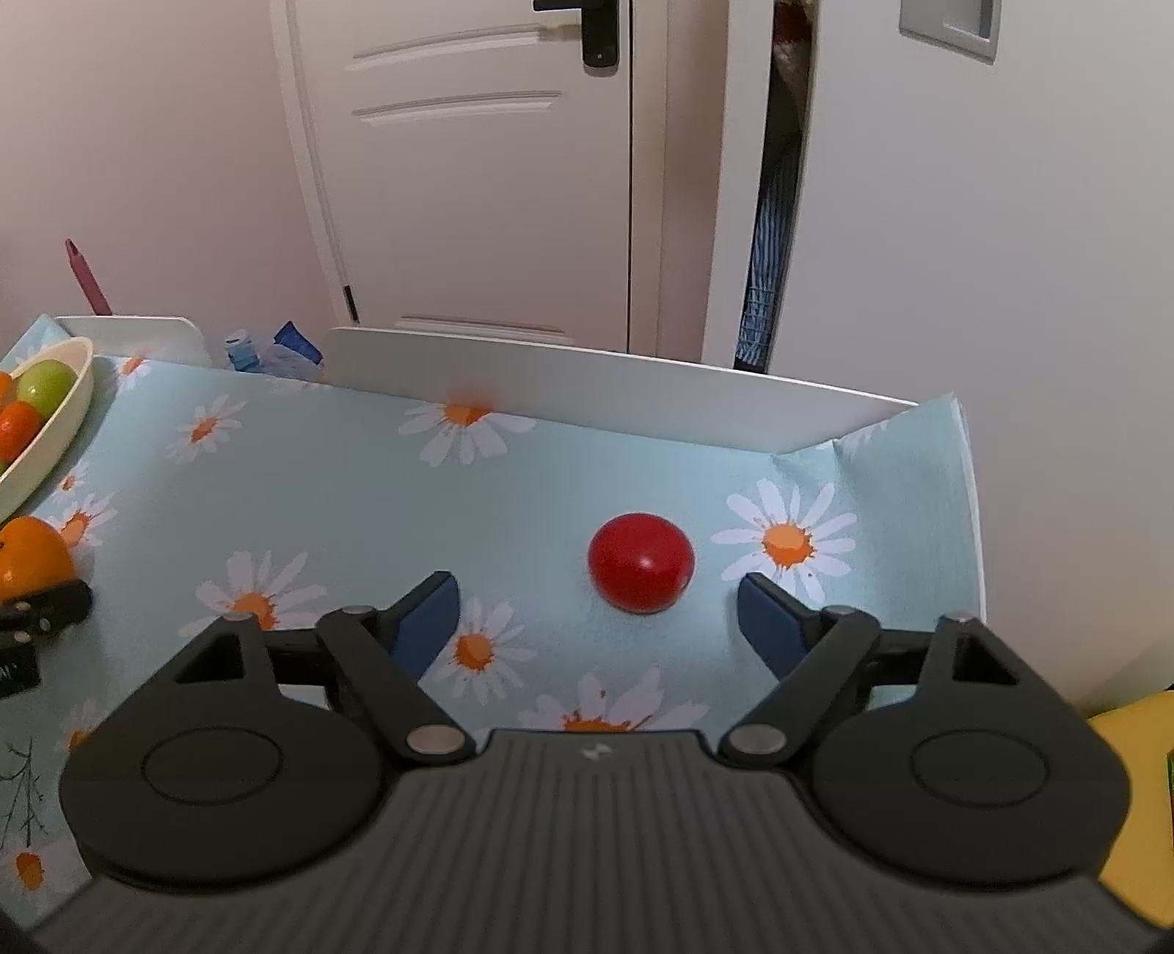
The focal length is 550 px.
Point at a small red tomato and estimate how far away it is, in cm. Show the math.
Position in the image: (640, 562)
Edge pixels: (587, 563), (694, 563)
Size in the image = 694 - 587 = 107 px
True size ≈ 3.4 cm
Distance from the camera = focal length · true size / size in the image = 550 · 3.4 / 107 = 17.5 cm
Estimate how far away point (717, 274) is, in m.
0.25
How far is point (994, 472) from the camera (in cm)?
27.8
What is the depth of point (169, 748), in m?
0.04
